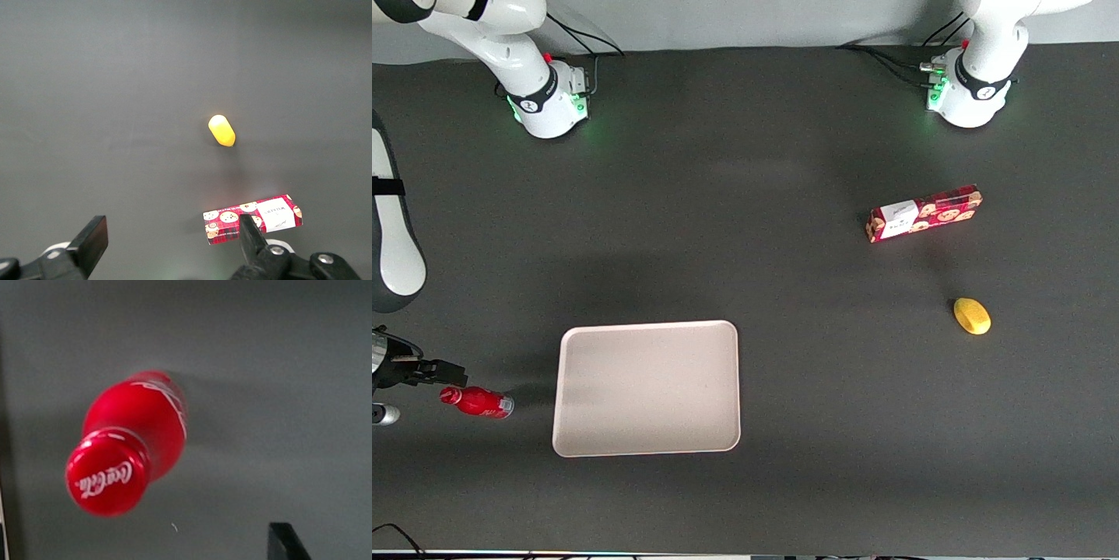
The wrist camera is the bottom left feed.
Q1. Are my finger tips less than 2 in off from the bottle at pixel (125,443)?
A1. Yes.

